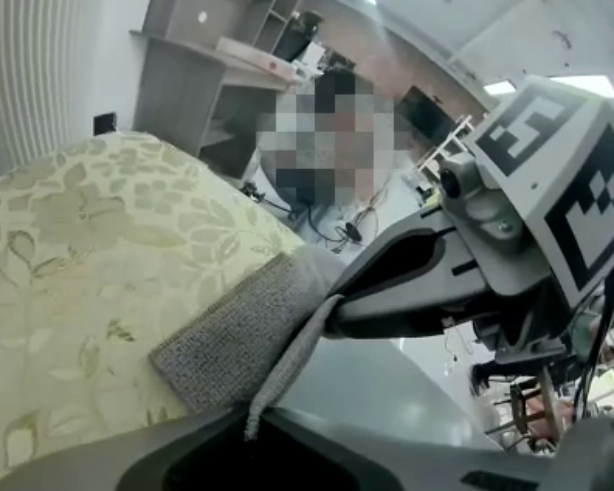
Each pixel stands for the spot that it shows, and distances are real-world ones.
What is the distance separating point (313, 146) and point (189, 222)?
0.916m

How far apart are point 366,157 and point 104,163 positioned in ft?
3.900

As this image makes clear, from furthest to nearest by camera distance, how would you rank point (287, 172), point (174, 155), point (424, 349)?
point (424, 349) > point (287, 172) > point (174, 155)

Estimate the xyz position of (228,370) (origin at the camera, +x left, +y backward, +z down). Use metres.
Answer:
(0.039, -0.105, 0.065)

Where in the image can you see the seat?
(19,315)

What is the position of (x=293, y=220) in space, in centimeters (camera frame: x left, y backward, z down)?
(8.8, -165.5, -17.3)

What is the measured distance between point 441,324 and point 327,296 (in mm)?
76

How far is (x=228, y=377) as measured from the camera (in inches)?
4.08

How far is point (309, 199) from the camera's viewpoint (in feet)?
4.629

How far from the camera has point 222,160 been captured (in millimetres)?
1581

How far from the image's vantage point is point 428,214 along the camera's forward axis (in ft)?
0.559

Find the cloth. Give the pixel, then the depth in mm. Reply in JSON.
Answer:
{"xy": [238, 332], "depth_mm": 120}

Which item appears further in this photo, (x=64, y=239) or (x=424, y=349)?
(x=424, y=349)

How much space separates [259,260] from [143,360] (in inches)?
3.75

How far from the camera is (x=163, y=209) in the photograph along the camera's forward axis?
0.138m

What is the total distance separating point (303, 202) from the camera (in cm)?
143.9

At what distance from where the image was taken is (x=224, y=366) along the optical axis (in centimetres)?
10.6

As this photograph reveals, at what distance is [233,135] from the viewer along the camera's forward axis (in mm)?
1422

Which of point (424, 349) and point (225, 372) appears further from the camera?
point (424, 349)
